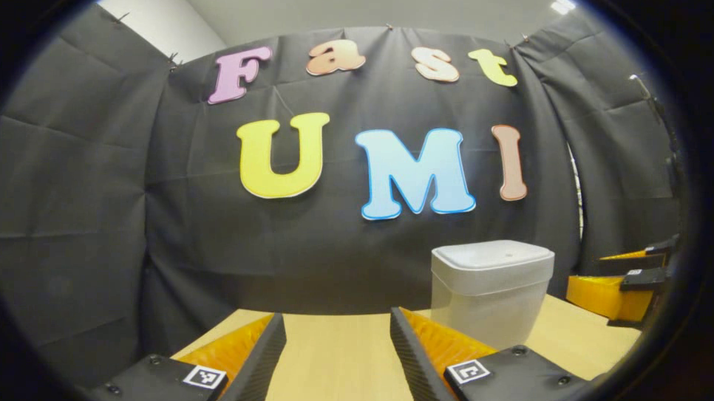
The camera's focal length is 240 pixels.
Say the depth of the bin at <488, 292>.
329 mm
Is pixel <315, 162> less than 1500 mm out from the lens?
yes
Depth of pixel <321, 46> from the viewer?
913 mm
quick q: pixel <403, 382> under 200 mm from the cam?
no
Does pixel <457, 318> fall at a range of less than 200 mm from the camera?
no
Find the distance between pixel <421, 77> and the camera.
904 mm
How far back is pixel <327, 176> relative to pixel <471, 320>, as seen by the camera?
476 mm
